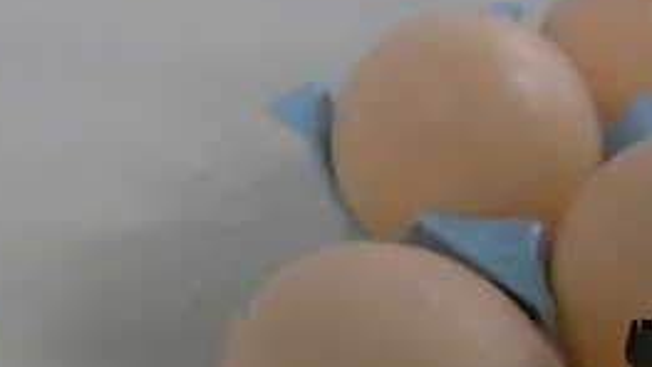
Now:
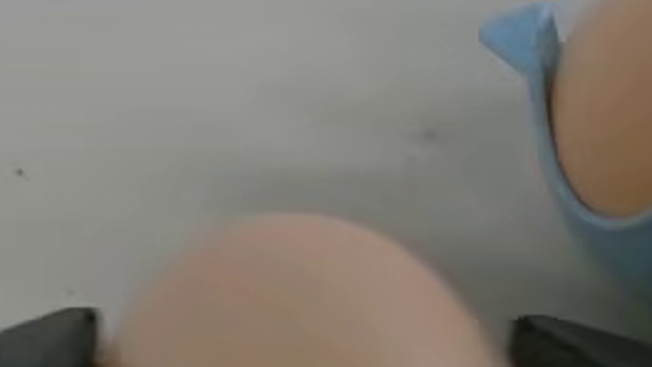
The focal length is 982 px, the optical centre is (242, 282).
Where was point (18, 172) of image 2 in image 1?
out of view
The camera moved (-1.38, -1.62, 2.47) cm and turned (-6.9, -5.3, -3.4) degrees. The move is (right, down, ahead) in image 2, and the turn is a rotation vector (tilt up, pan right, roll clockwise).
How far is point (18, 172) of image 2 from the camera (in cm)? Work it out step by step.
Same point in image 1: out of view, so can't triangulate
Estimated depth ~ 15.0 cm
